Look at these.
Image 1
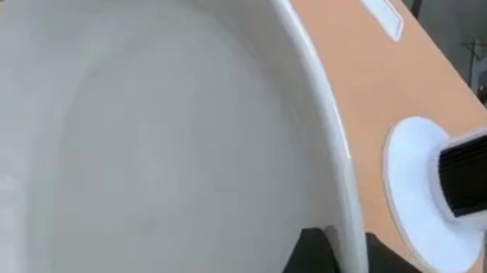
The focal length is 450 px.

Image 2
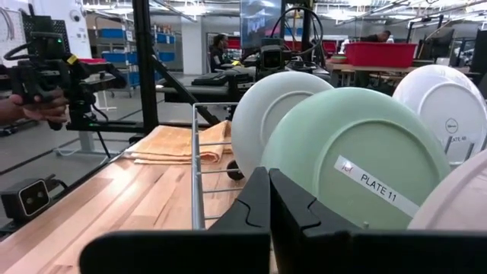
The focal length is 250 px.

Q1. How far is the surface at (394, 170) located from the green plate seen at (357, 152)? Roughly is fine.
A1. 4 centimetres

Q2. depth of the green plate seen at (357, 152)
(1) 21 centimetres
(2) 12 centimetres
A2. 1

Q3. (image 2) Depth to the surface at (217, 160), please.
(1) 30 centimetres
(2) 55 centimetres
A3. 2

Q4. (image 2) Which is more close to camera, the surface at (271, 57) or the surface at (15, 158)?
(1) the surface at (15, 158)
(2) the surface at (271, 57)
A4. 2

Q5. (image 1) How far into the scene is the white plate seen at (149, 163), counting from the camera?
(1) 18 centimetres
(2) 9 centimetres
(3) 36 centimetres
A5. 1

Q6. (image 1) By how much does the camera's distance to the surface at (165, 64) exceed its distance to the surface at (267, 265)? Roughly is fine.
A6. 4 centimetres

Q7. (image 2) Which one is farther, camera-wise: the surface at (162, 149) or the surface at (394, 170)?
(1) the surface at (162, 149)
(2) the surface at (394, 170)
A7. 1

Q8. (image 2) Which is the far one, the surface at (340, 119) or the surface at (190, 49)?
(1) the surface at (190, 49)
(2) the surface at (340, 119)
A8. 1

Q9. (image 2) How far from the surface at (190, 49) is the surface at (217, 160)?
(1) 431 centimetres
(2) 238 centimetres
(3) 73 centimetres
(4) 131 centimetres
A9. 1

